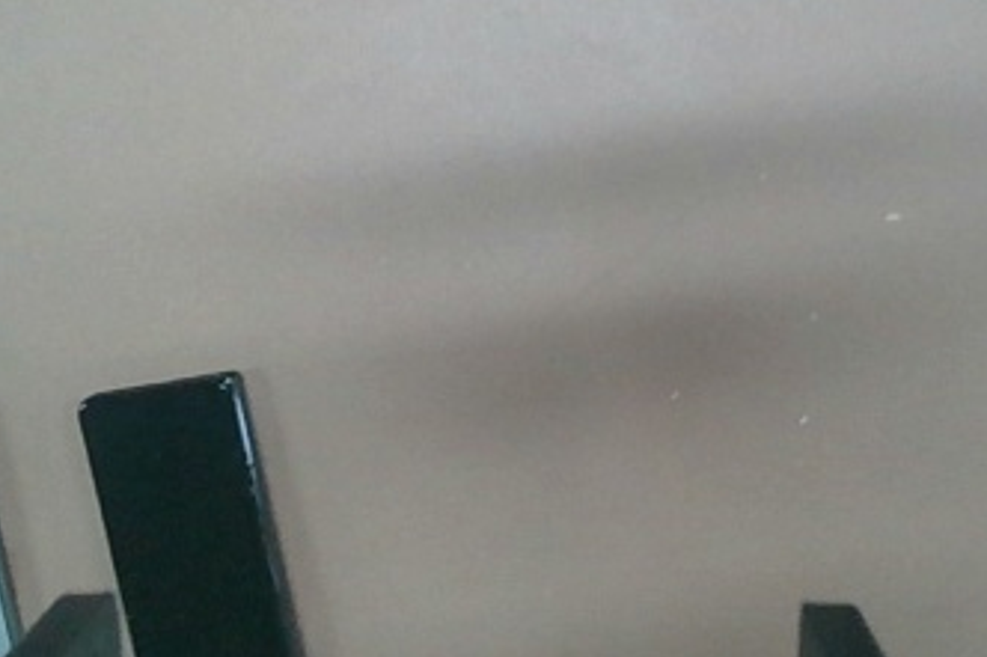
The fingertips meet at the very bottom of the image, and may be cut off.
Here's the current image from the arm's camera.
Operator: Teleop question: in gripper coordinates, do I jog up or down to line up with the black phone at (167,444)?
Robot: down
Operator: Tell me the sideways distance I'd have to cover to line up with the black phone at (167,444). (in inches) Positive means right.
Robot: -5.9
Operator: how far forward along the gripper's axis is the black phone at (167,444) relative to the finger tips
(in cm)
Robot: 32.4
